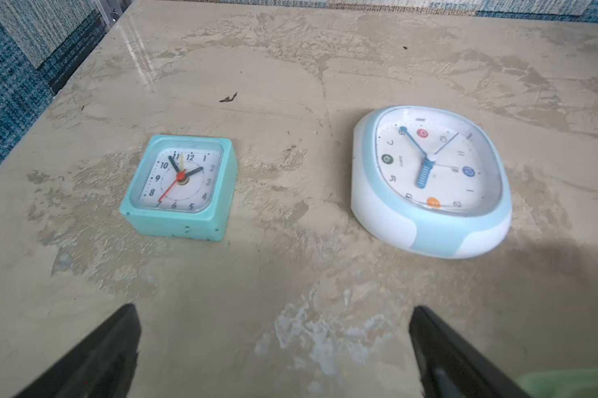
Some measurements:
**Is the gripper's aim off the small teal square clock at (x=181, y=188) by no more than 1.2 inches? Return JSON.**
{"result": false}

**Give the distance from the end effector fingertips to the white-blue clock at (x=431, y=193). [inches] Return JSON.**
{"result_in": 4.7}

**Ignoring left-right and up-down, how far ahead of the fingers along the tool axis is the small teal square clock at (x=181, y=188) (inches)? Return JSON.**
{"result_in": 3.2}

